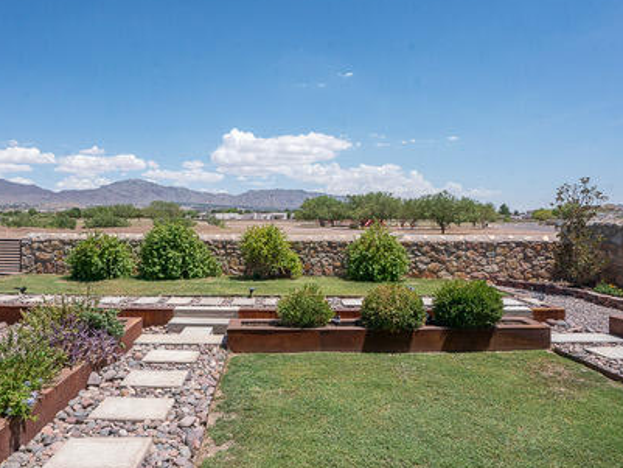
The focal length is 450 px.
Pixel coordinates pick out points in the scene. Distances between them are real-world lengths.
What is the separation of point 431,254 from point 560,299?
2.92 m

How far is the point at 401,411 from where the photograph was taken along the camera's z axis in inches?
148

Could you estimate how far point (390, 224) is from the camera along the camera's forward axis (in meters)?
43.4

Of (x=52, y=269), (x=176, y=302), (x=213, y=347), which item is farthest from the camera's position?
(x=52, y=269)

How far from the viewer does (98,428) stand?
3.34 metres

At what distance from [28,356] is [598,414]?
15.2 ft

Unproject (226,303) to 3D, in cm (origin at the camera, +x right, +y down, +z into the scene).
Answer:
(-150, 121, 778)

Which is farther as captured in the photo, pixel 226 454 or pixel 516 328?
pixel 516 328

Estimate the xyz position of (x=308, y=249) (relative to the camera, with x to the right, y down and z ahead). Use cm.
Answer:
(-11, 38, 1139)

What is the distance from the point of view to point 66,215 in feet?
149

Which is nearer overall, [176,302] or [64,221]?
[176,302]

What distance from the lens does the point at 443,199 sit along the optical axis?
120 ft

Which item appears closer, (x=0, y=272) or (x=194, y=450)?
(x=194, y=450)

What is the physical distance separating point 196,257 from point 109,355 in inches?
237

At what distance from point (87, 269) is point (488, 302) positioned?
8491 mm

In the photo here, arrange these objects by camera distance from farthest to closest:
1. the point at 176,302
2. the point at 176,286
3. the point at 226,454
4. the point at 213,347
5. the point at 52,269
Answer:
the point at 52,269 > the point at 176,286 > the point at 176,302 > the point at 213,347 > the point at 226,454

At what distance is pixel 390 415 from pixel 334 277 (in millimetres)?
7464

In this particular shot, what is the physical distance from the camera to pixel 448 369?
488cm

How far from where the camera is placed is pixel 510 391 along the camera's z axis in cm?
434

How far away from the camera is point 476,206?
41.1 meters

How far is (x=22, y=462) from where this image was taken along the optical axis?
2.83 metres

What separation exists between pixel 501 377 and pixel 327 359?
1.74 metres

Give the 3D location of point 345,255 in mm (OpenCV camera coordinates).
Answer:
(814, 530, 11315)
